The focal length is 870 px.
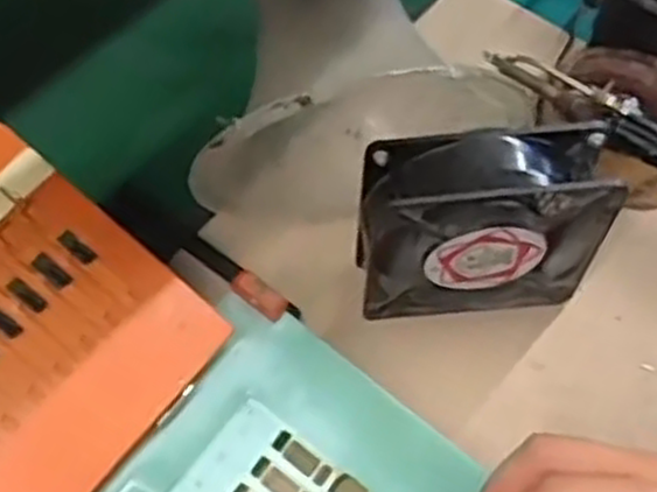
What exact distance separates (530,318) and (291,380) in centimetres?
16.0

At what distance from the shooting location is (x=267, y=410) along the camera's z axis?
43.9 centimetres

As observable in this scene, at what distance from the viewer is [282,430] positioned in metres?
0.44

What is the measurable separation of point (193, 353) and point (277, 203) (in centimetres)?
12.9

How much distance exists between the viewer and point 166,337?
42.0cm

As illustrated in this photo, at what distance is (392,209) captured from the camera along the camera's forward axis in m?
0.41

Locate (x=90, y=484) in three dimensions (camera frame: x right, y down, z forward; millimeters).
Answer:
(-109, 110, 394)

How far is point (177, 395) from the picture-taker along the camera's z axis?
41.6 centimetres

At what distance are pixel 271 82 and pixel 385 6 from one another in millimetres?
69

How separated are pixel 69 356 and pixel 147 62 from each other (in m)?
0.23

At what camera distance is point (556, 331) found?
498 millimetres

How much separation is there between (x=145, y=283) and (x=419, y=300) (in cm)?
15.6

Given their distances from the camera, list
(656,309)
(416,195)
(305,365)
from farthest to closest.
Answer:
(656,309) > (305,365) > (416,195)

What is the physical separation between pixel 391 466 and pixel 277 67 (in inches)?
8.20

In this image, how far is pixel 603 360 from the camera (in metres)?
0.49

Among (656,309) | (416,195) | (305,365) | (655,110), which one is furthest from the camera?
(655,110)

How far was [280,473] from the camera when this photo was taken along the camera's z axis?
429 millimetres

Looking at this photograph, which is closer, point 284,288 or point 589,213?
point 589,213

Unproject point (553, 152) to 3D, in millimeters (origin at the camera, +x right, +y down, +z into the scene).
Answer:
(111, -47, 437)

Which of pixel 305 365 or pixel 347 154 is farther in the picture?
pixel 347 154

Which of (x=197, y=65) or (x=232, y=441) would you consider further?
(x=197, y=65)

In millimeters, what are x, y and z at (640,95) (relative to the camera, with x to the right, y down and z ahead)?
(200, -97, 570)

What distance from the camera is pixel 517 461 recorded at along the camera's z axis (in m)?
0.41
